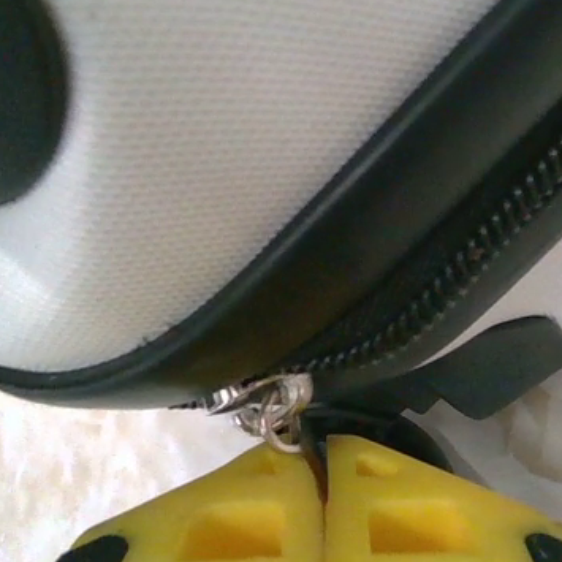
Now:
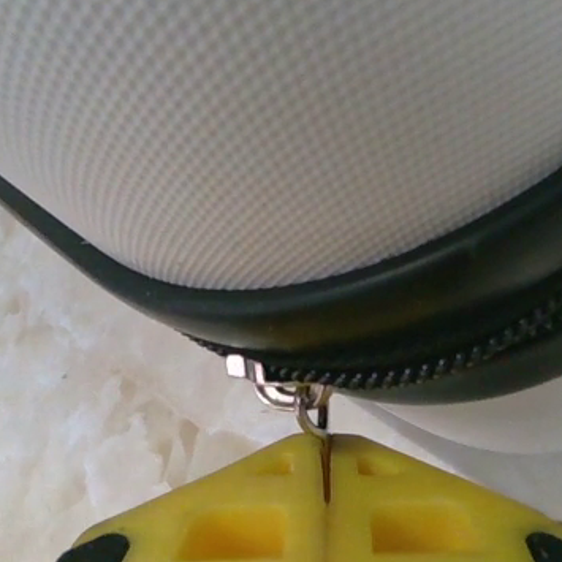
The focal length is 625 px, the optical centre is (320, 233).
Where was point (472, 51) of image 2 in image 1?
out of view
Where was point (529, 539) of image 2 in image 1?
on the gripper
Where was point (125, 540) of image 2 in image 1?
on the gripper
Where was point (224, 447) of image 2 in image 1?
out of view
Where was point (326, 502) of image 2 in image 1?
on the gripper
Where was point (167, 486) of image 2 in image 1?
[515, 462]
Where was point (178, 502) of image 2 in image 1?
on the gripper
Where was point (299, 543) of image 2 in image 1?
on the gripper
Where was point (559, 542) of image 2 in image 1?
on the gripper
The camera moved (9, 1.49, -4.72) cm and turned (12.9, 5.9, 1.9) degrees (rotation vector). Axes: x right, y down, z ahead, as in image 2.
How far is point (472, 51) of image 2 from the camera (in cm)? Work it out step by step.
Match in image 1: out of view, so can't triangulate
Estimated depth ≈ 4.9 cm
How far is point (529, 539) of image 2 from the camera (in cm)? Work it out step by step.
Match in image 1: it moves with the camera, so can't triangulate
Estimated depth ≈ 6.3 cm
